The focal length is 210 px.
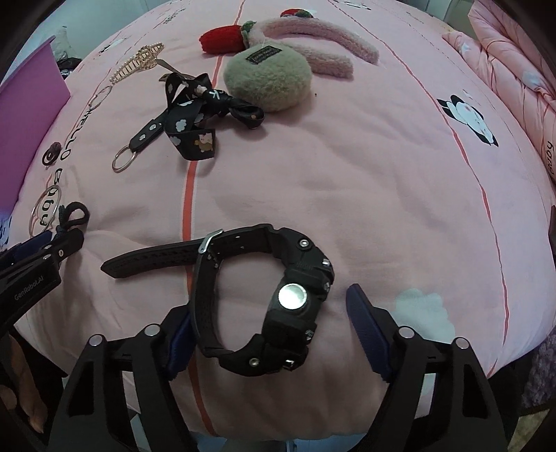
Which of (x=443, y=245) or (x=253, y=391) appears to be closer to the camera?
(x=253, y=391)

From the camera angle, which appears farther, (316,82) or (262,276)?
(316,82)

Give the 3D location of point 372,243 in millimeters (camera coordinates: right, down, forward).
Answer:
(55, 4, 118)

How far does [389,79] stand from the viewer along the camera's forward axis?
0.562 feet

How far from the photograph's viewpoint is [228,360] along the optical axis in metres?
0.07

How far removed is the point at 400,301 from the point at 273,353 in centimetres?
8.3

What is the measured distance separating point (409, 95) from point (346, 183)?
161mm

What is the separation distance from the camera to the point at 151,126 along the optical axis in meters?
0.15

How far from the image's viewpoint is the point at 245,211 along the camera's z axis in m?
0.12

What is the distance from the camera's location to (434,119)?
15.5 cm

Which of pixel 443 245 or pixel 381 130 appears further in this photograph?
pixel 381 130

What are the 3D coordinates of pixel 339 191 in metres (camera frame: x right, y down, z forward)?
(0.038, -0.029, 0.128)

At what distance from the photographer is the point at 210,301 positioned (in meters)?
0.10

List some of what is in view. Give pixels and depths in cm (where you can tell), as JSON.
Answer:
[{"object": "folded pink quilt", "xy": [514, 59]}, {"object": "beige fuzzy clip", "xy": [268, 80], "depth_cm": 12.1}, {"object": "black wristwatch", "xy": [264, 299]}]

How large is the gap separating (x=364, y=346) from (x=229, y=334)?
0.07m

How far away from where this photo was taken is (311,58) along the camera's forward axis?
0.498 feet

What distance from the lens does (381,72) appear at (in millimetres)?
175

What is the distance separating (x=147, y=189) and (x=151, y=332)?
0.353 feet
